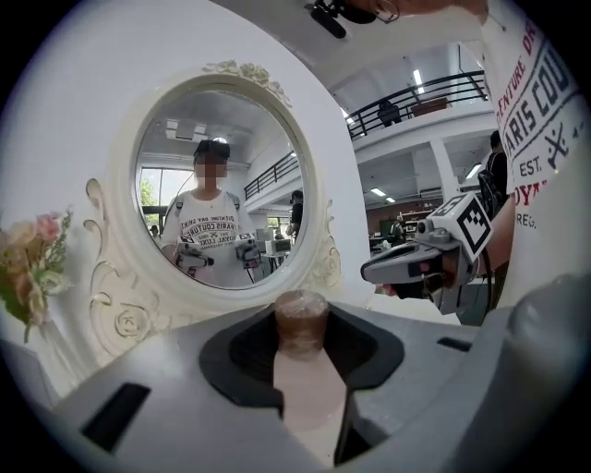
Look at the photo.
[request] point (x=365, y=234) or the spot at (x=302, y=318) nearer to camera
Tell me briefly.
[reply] the spot at (x=302, y=318)
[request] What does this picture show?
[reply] A gripper holds a small brownish cylindrical object in front of an ornate oval mirror that reflects a person in a printed T-shirt, with flowers to the left and a large indoor space behind.
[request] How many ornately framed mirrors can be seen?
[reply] One mirror
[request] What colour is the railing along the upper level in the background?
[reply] The railing is black.
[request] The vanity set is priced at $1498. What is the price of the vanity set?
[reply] $1498
